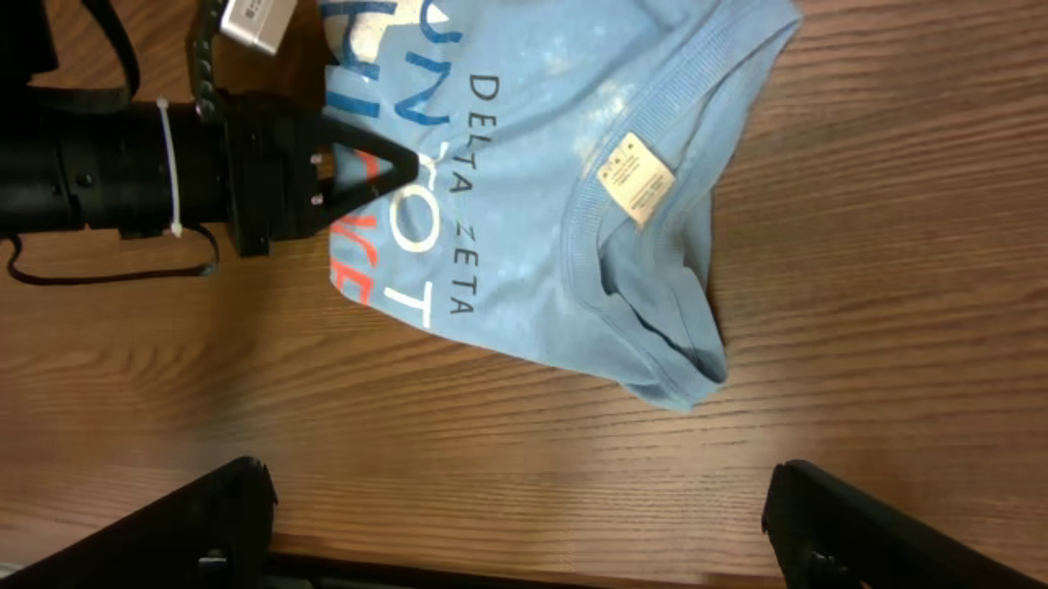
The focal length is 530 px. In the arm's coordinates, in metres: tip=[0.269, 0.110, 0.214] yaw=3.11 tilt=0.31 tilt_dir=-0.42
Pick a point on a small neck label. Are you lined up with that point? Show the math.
Small neck label: pixel (634, 177)
Where the gripper would land: (631, 246)
Error right in the image ≈ -0.001 m
Error up in the image ≈ 0.035 m
Image right, in the arm's axes = (cos(yaw), sin(yaw)) = (cos(3.11), sin(3.11)) = (-1.000, 0.032)
Image up, in the arm's axes = (-sin(yaw), cos(yaw)) = (-0.032, -1.000)
Move = error right × image right + error up × image up = -0.001 × (-1.000, 0.032) + 0.035 × (-0.032, -1.000) = (0.000, -0.035) m
Target = tip + move = (0.269, 0.110) + (0.000, -0.035) = (0.269, 0.075) m
Distance to move = √(0.000² + (-0.035)²) = 0.035 m
Lined up (within 0.02 m)? 0.035 ≥ 0.02, so no
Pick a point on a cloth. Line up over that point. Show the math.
Cloth: pixel (500, 254)
Where the gripper would land: (631, 246)
Error right in the image ≈ -0.073 m
Error up in the image ≈ -0.010 m
Image right, in the arm's axes = (cos(yaw), sin(yaw)) = (cos(3.11), sin(3.11)) = (-1.000, 0.032)
Image up, in the arm's axes = (-sin(yaw), cos(yaw)) = (-0.032, -1.000)
Move = error right × image right + error up × image up = -0.073 × (-1.000, 0.032) + (-0.010) × (-0.032, -1.000) = (0.073, 0.008) m
Target = tip + move = (0.269, 0.110) + (0.073, 0.008) = (0.342, 0.118) m
Distance to move = √(0.073² + 0.008²) = 0.073 m
Lined up before moving (within 0.02 m)? 0.073 ≥ 0.02, so no
